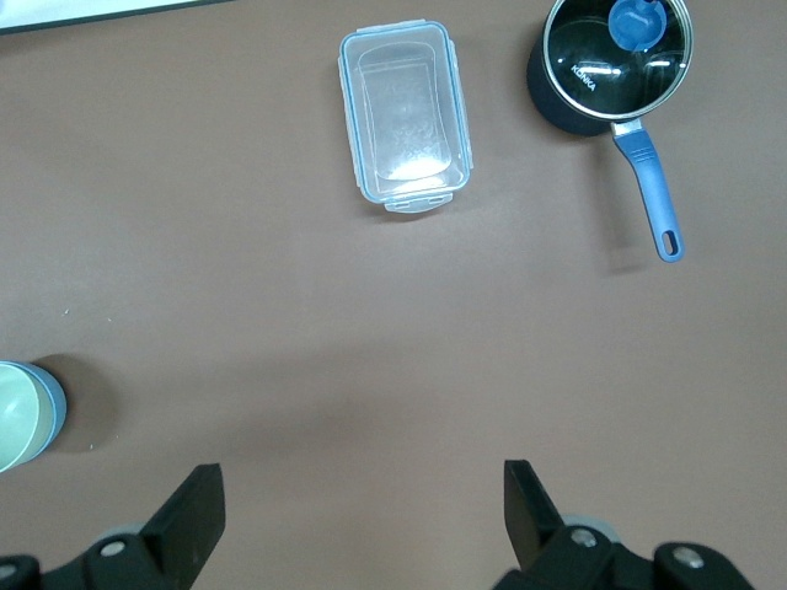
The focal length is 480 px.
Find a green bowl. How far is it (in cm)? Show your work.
Location: (15, 416)
Opposite edges: (33, 365), (33, 457)
Size in the image = 457 - 365 = 92 px
Real size: about 11.6 cm
Depth = focal length * real size / size in the image = 480 * 11.6 / 92 = 60.5 cm
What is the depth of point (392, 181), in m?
0.579
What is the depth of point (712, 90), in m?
0.622
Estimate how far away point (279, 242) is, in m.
0.632
